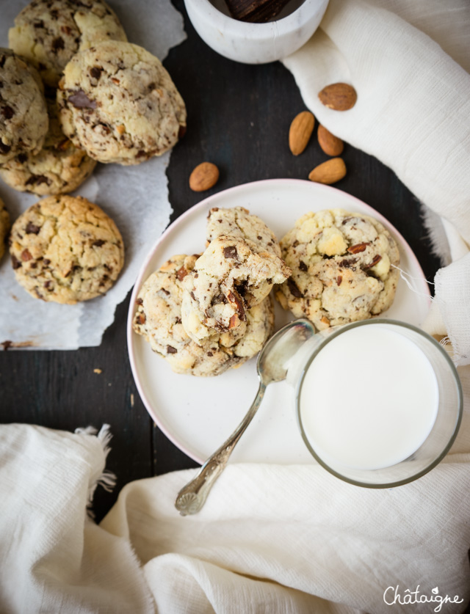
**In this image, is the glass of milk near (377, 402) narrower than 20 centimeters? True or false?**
true

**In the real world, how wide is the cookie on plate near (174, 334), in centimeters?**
6.5 centimeters

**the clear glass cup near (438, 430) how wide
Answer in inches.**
3.3 inches

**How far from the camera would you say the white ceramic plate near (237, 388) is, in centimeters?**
34.5 centimeters

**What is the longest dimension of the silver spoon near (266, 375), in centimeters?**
12.5 centimeters

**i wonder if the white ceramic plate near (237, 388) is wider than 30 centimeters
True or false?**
false

